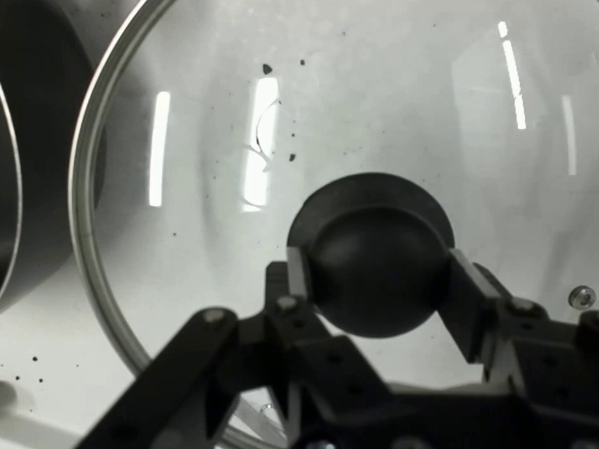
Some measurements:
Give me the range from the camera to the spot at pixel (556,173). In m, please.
Roughly 0.281 meters.
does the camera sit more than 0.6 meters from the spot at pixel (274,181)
No.
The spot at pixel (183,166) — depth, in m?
Roughly 0.311 meters.
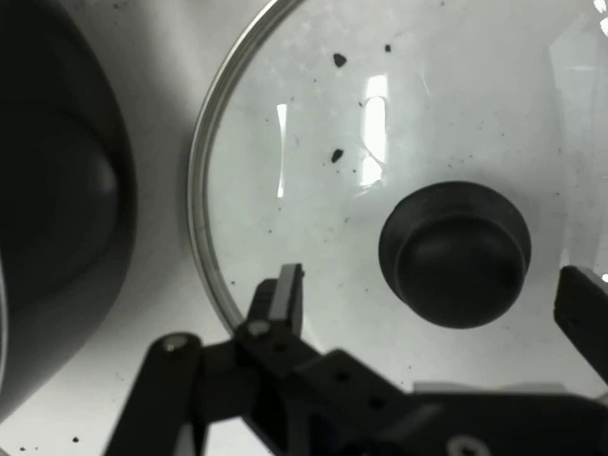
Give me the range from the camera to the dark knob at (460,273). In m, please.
Roughly 0.179 meters.
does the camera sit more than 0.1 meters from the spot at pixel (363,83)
Yes.
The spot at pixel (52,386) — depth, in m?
Roughly 0.316 meters.
